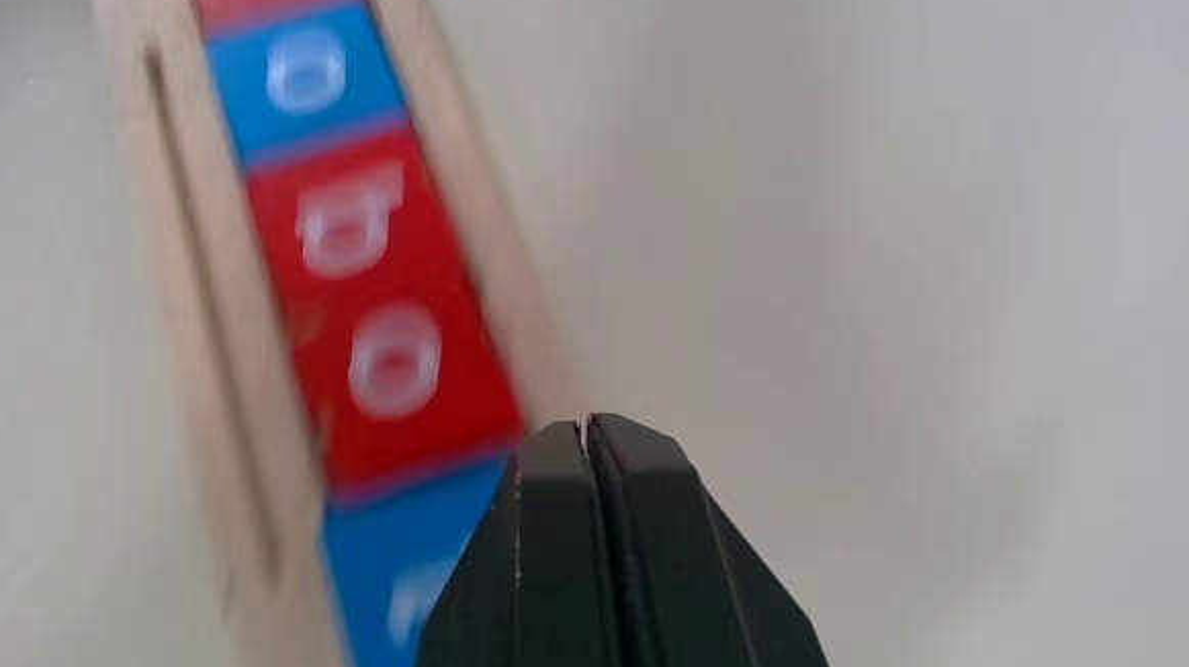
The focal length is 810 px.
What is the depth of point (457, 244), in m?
0.144
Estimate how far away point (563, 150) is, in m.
0.154
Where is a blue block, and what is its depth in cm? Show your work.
Pixel: (307, 82)
Edge pixels: (223, 105), (388, 59)
Size in the image = sqrt((388 - 223)**2 + (105 - 59)**2) = 171 px
True size ~ 3.3 cm
Depth = focal length * true size / size in the image = 810 * 3.3 / 171 = 15.6 cm
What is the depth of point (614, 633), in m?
0.064
